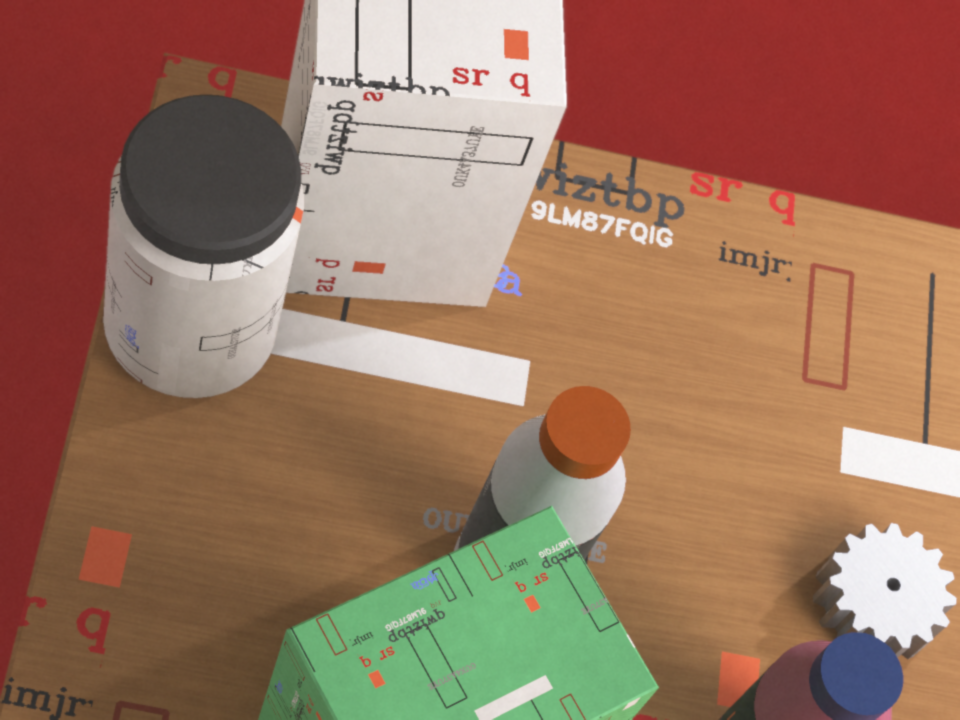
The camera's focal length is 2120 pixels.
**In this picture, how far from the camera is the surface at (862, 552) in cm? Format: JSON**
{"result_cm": 86.8}

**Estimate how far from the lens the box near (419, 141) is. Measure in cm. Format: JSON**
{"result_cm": 79.0}

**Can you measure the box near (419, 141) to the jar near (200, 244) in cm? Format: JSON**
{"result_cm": 9.3}

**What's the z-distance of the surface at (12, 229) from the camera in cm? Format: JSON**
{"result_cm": 165.1}

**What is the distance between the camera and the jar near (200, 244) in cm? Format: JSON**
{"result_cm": 75.6}

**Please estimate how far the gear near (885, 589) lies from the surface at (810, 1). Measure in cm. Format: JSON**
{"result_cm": 112.0}

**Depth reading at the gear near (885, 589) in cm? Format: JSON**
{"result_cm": 86.2}

